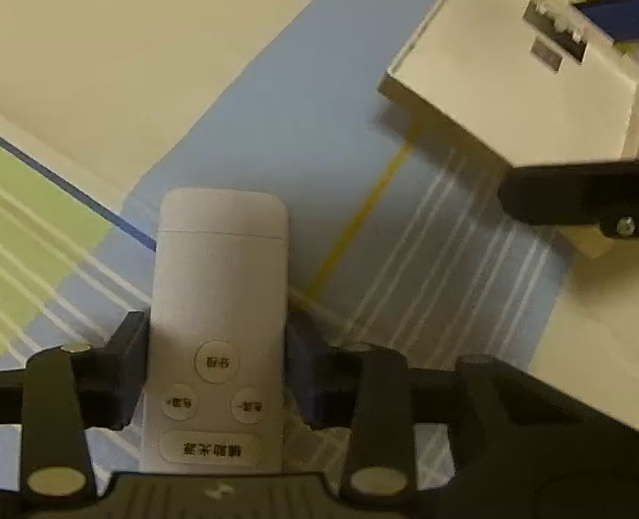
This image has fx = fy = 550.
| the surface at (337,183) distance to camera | 0.190 meters |
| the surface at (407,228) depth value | 0.186 meters |
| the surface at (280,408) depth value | 0.143 meters |
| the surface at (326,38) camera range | 0.214 meters |
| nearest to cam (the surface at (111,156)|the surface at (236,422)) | the surface at (236,422) |
